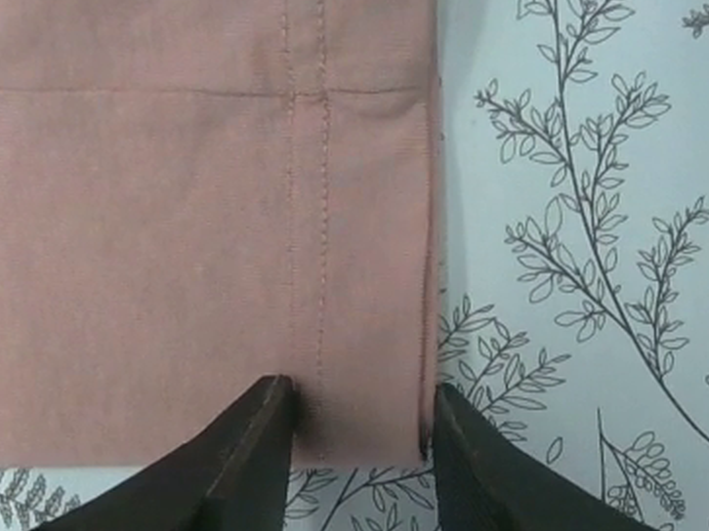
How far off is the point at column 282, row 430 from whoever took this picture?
Maybe 13.7 centimetres.
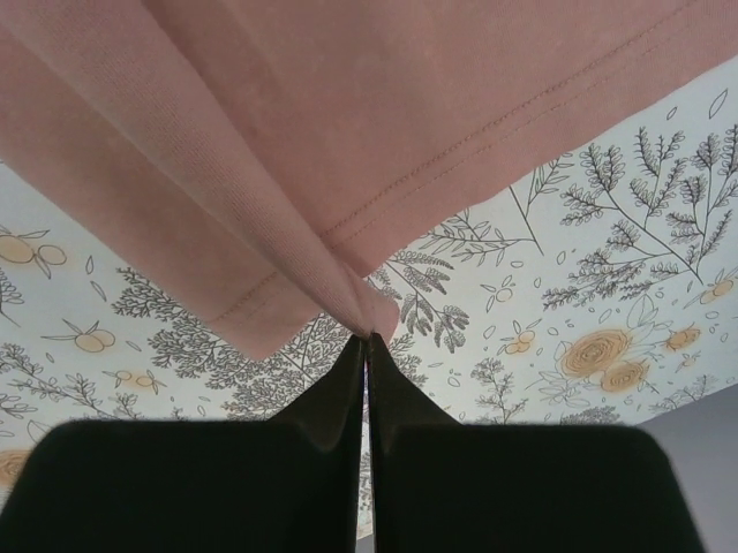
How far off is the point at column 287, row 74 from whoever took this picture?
Maybe 12.8 centimetres.
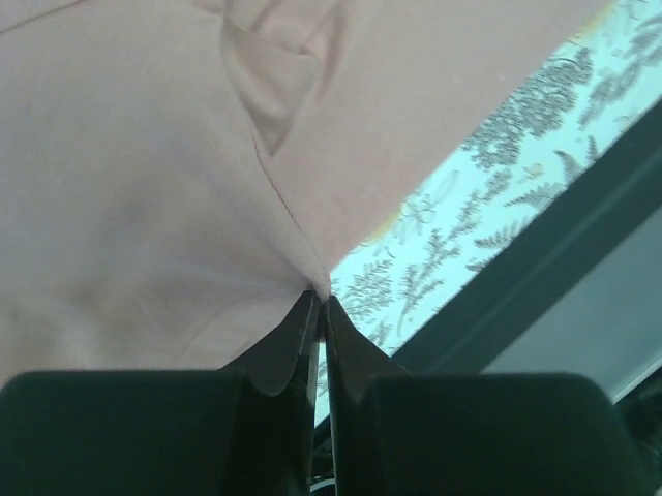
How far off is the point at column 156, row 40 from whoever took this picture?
Maybe 12.8 centimetres.
